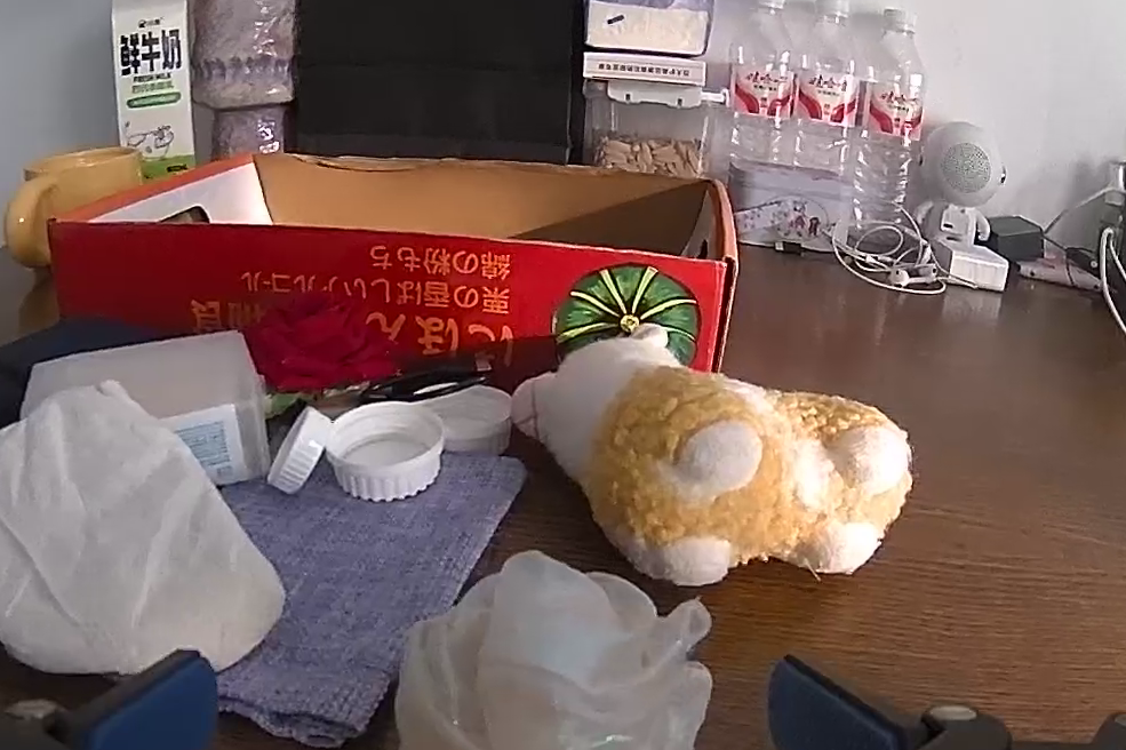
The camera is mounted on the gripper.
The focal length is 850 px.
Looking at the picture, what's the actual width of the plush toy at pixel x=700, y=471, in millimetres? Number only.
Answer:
60
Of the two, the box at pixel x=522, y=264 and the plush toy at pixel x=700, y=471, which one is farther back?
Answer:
box
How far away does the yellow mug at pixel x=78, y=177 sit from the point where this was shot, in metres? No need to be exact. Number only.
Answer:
0.54
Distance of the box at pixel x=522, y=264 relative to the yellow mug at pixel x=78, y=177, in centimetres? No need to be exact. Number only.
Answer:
40
